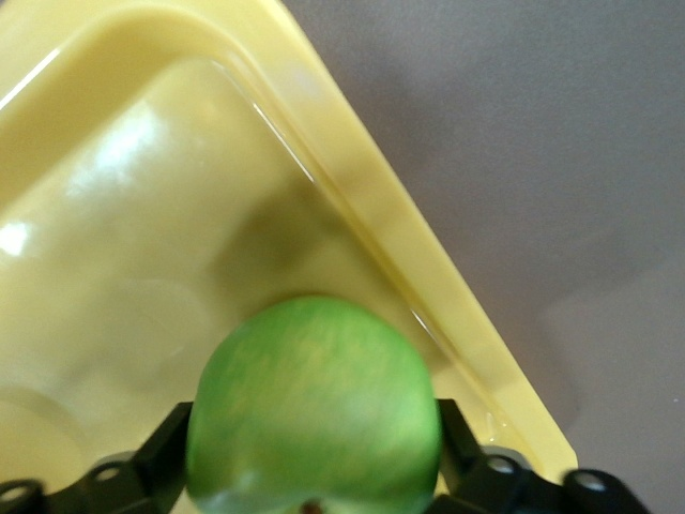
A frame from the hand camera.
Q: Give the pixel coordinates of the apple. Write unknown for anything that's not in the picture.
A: column 313, row 406
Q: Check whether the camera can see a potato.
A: No.
